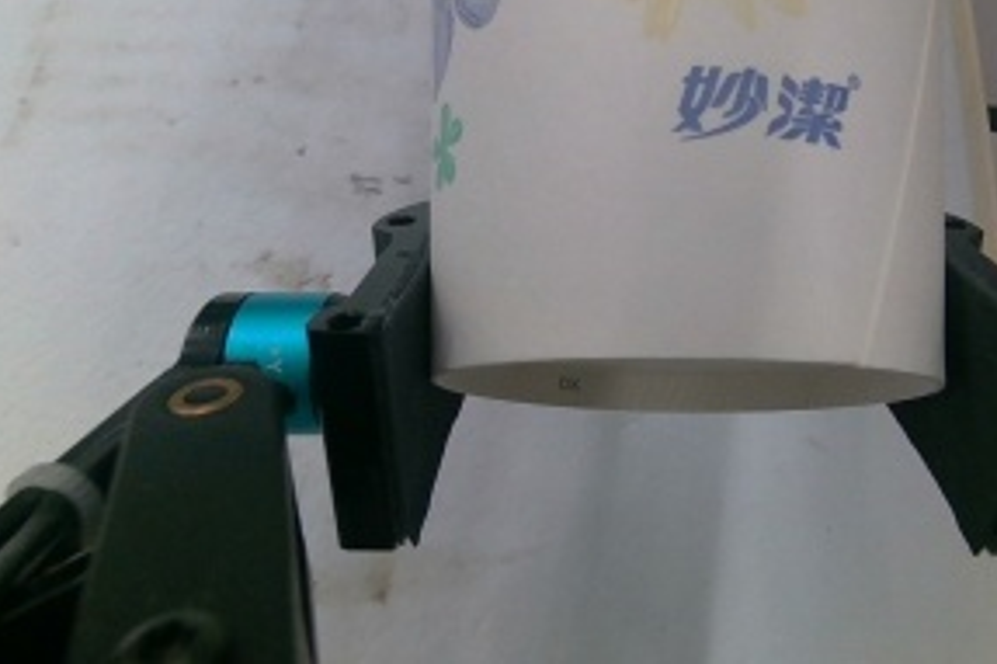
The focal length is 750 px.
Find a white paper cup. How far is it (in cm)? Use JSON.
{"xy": [689, 185], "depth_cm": 6.0}
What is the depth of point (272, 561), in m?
0.05
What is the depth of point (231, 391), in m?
0.07
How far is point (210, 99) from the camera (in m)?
0.21
